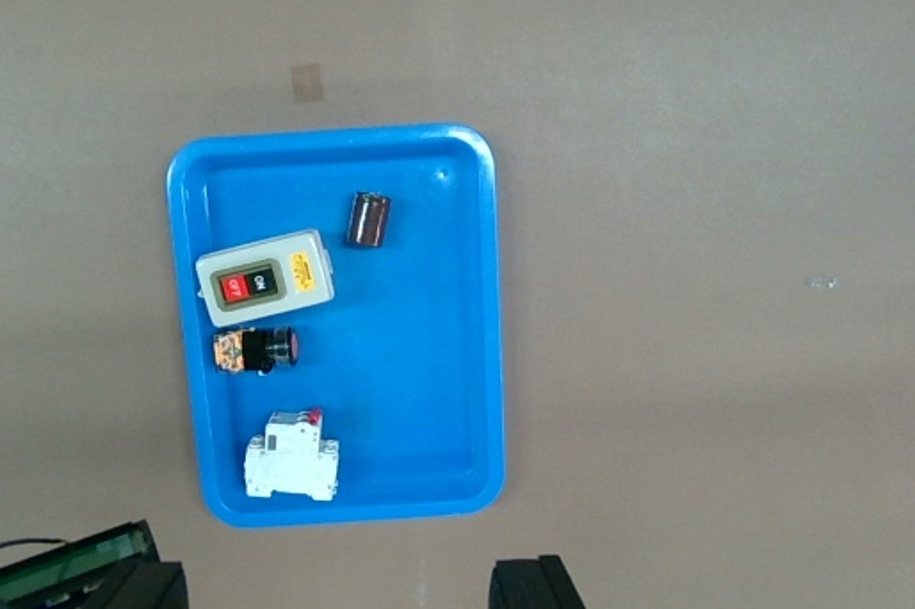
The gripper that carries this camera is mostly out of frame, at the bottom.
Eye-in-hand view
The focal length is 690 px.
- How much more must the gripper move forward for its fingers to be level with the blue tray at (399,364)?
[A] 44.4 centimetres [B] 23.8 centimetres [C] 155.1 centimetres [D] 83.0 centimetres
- A
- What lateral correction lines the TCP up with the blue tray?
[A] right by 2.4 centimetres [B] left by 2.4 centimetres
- A
